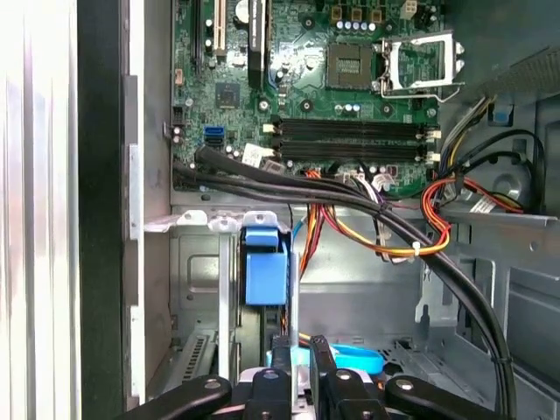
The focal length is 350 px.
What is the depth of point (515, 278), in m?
0.286
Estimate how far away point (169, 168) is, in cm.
31.0
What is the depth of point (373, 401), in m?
0.095
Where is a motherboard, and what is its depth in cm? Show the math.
Location: (276, 78)
Edge pixels: (173, 88), (433, 98)
Apparent size = sqrt((433 - 173)^2 + (98 - 88)^2) = 260 px
Real size: about 24.1 cm
Depth = focal length * real size / apparent size = 350 * 24.1 / 260 = 32.4 cm
